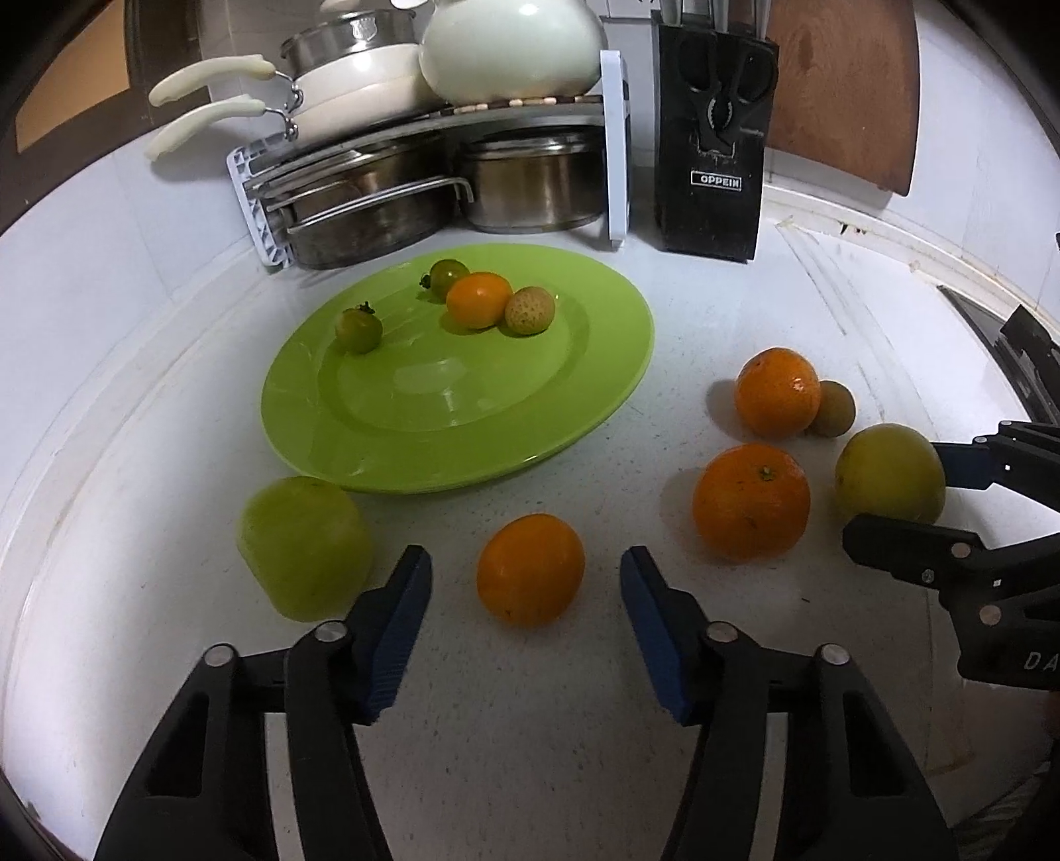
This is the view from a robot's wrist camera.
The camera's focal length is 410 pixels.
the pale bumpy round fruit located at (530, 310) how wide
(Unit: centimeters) It's about 2.7 cm across.
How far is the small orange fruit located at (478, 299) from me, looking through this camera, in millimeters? 212 mm from the camera.
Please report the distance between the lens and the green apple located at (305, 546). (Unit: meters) The green apple located at (305, 546) sits about 0.108 m away.
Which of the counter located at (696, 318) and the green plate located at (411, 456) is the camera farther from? The counter, I'd say.
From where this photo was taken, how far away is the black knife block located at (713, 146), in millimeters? It's about 224 mm away.
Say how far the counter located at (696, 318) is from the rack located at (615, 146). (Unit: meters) approx 0.138 m
